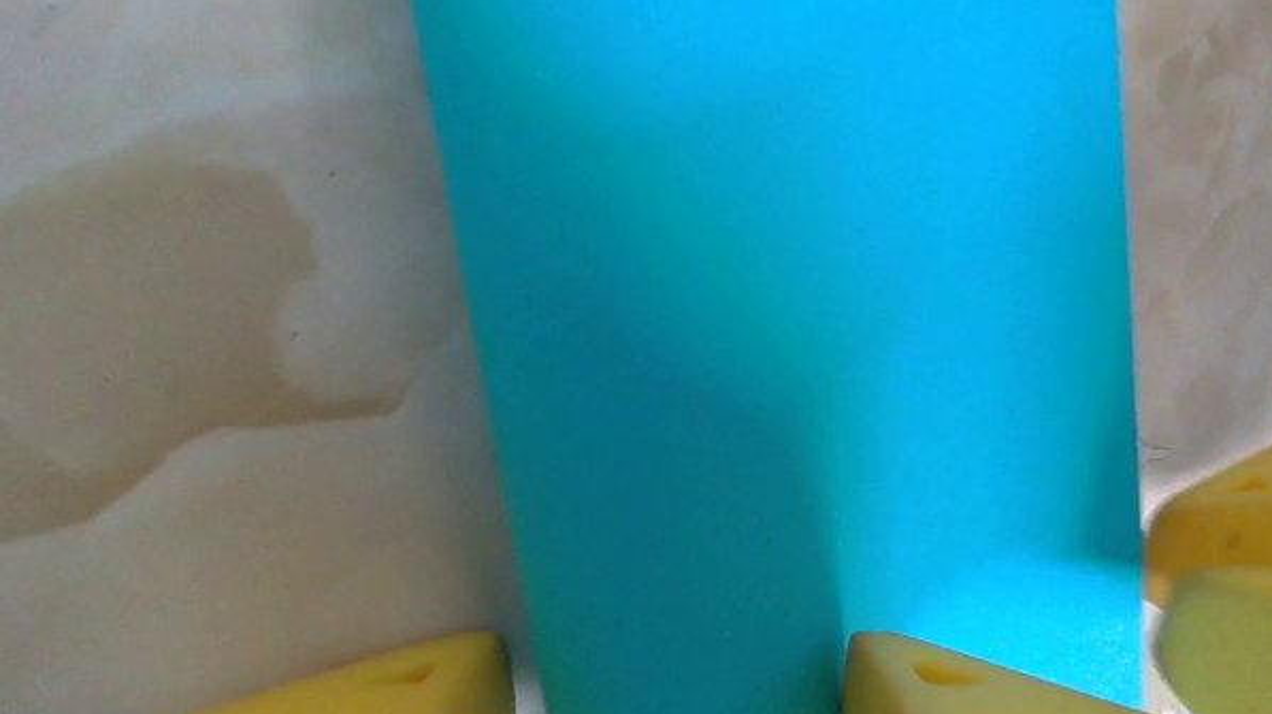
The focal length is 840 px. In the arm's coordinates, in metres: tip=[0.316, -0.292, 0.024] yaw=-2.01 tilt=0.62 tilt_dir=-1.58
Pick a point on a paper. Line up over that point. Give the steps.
Paper: pixel (810, 273)
Where the gripper would land: (651, 651)
Error right in the image ≈ 0.023 m
Error up in the image ≈ 0.043 m
Image right, in the arm's axes = (cos(yaw), sin(yaw)) = (cos(-2.01), sin(-2.01)) = (-0.425, -0.905)
Image up, in the arm's axes = (-sin(yaw), cos(yaw)) = (0.905, -0.425)
Move = error right × image right + error up × image up = 0.023 × (-0.425, -0.905) + 0.043 × (0.905, -0.425) = (0.029, -0.039) m
Goal = tip + move = (0.316, -0.292) + (0.029, -0.039) = (0.345, -0.331) m
Distance to move = √(0.029² + (-0.039)²) = 0.049 m
Lined up to begin with (within 0.02 m)? 0.049 ≥ 0.02, so no
